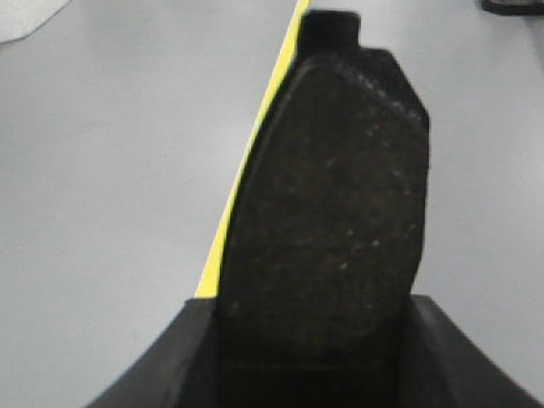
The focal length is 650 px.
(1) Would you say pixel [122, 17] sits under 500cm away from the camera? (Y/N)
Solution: Y
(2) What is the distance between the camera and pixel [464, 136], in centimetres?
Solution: Approximately 208.3cm
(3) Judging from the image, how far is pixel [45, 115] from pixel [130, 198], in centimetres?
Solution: Approximately 67.8cm
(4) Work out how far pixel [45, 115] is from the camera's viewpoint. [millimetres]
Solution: Approximately 2369mm
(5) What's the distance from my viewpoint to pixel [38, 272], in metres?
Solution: Approximately 1.686m
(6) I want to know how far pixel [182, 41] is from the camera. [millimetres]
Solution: Approximately 2821mm
